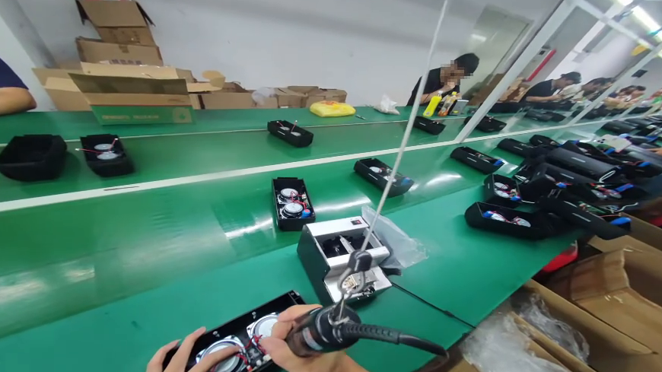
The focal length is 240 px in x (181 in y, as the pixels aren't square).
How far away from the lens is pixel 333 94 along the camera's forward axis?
10.721 ft

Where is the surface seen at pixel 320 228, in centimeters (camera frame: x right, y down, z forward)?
(-2.1, 10.8, 44.1)

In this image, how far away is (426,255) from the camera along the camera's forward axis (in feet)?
1.322

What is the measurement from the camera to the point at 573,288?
1.064 metres

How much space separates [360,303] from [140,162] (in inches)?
35.42

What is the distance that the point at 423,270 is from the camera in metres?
0.568

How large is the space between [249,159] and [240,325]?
0.818 metres

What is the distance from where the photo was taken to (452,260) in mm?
621

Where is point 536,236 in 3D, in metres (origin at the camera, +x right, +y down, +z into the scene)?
(0.642, 0.214, 0.753)

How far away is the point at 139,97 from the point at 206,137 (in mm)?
285

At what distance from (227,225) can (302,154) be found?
62.3 cm

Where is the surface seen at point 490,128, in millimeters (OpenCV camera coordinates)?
(1105, -518, 1814)

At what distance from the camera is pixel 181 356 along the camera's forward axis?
26.3 centimetres

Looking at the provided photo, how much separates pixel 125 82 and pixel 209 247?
877mm

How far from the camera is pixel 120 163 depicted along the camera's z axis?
0.723m

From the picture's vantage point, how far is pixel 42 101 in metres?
1.690

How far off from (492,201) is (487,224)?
0.555 ft

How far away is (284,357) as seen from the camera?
0.658 feet
